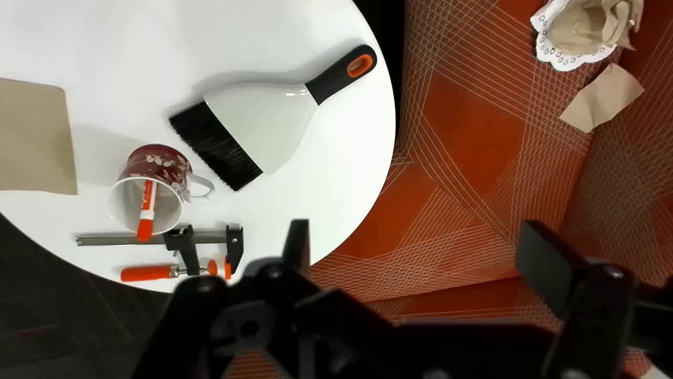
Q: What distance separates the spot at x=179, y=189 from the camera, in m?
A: It's 0.514 m away.
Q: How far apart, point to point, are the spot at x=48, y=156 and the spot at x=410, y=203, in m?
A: I get 0.806 m.
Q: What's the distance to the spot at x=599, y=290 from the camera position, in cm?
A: It's about 10.0 cm away.
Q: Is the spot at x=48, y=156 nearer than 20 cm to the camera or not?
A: No.
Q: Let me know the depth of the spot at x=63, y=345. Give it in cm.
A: Estimated at 172.1 cm.
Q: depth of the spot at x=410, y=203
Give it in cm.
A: It's 106.7 cm away.
